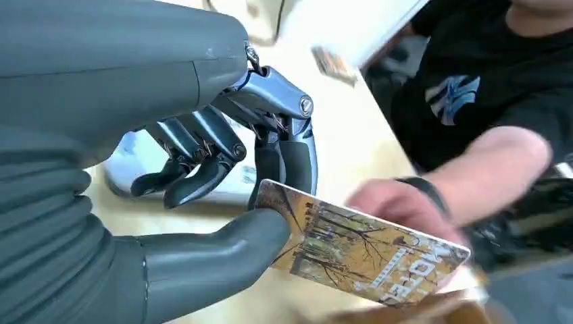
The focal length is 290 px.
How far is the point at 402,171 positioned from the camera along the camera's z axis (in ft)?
1.629

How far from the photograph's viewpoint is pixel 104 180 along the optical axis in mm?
238

